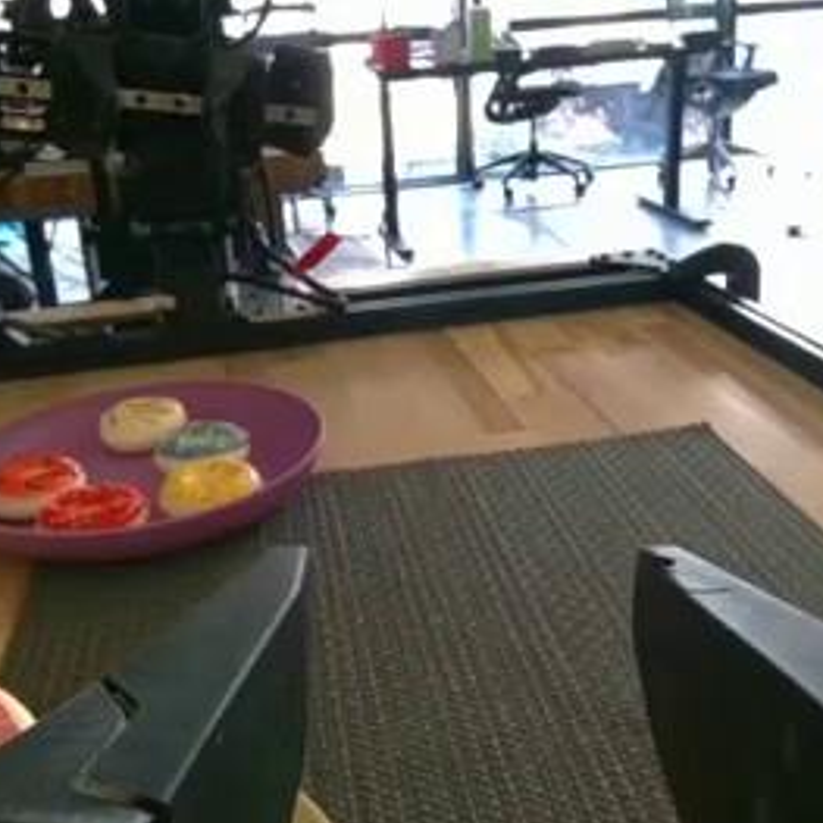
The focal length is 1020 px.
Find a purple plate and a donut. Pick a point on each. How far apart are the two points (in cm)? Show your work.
Purple plate: pixel (286, 424), depth ~ 57.3 cm
Donut: pixel (145, 417), depth ~ 58.3 cm
Difference across the image ~ 8.2 cm
Depth difference = 58.3 - 57.3 = 1.0 cm
Total distance = sqrt(difference across the image**2 + depth difference**2) = sqrt(8.2**2 + 1.0**2) = 8.3 cm
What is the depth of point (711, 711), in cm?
8.9
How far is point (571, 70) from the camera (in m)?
4.55
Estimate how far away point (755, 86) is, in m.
4.49
